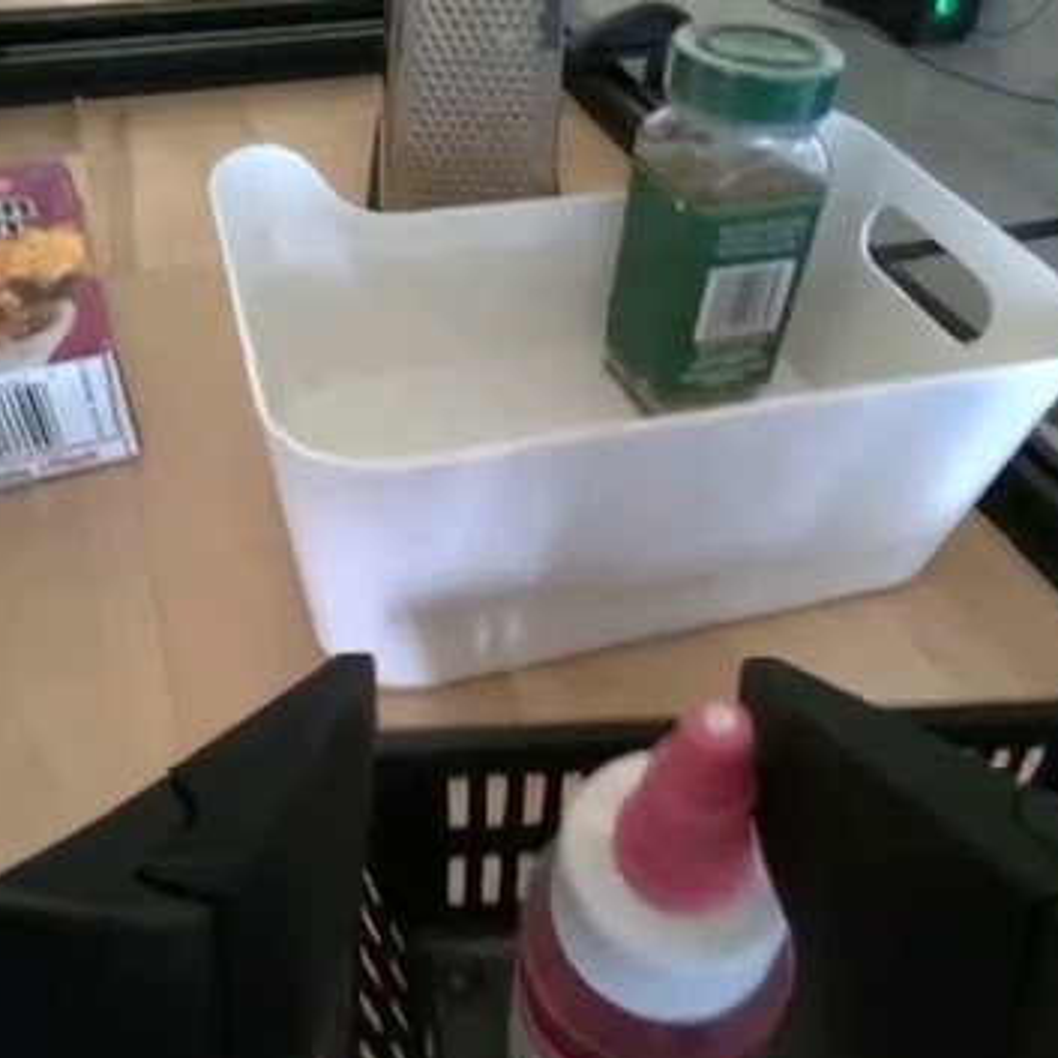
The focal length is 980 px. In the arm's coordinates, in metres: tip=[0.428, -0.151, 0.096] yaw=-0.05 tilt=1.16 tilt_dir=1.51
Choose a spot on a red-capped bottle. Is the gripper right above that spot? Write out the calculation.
Red-capped bottle: at (654, 918)
Where the gripper would land: (513, 1036)
Gap right in the picture ≈ 0.009 m
Gap up in the picture ≈ -0.019 m (as if seen from straight overhead; perspective puts the point's pixel above the landing spot)
Picture right, in the arm's axes = (cos(yaw), sin(yaw)) = (cos(-0.05), sin(-0.05)) = (0.999, -0.050)
Picture up, in the arm's axes = (-sin(yaw), cos(yaw)) = (0.050, 0.999)
Move = gap right × picture right + gap up × picture up = 0.009 × (0.999, -0.050) + (-0.019) × (0.050, 0.999) = (0.008, -0.019) m
New position = tip + move = (0.428, -0.151) + (0.008, -0.019) = (0.436, -0.170) m
Length of the move = √(0.008² + (-0.019)²) = 0.021 m
Lined up (within 0.02 m)? 0.021 ≥ 0.02, so no
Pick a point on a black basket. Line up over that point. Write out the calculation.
Black basket: at (418, 825)
Where the gripper would land: (513, 1036)
Gap right in the picture ≈ -0.019 m
Gap up in the picture ≈ 0.024 m
Picture right, in the arm's axes = (cos(yaw), sin(yaw)) = (cos(-0.05), sin(-0.05)) = (0.999, -0.050)
Picture up, in the arm's axes = (-sin(yaw), cos(yaw)) = (0.050, 0.999)
Move = gap right × picture right + gap up × picture up = -0.019 × (0.999, -0.050) + 0.024 × (0.050, 0.999) = (-0.018, 0.025) m
New position = tip + move = (0.428, -0.151) + (-0.018, 0.025) = (0.410, -0.126) m
Length of the move = √((-0.018)² + 0.025²) = 0.031 m
Lined up already (within 0.02 m)? 0.031 ≥ 0.02, so no
